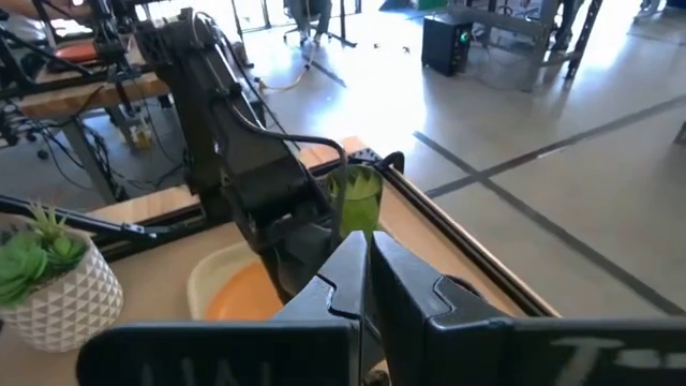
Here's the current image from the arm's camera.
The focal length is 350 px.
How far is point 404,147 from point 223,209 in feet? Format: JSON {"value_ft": 7.1}
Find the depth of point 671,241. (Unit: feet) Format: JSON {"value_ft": 6.2}
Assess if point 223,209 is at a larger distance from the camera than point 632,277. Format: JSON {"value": false}
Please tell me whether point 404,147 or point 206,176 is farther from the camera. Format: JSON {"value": "point 404,147"}
